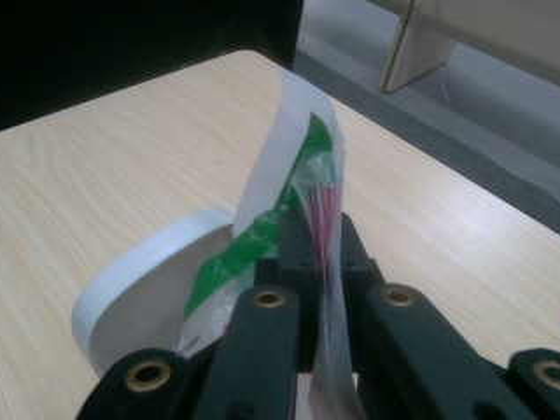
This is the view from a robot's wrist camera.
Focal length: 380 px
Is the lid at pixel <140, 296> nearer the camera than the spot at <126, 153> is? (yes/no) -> yes
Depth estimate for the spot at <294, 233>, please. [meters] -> 0.095 meters or so.
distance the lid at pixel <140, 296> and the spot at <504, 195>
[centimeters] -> That's roughly 157.0 centimeters.
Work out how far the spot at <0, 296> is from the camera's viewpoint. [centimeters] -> I'd say 29.1 centimeters.
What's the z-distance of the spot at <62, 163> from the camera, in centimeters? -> That's 38.8 centimeters.
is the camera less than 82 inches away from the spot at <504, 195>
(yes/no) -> yes
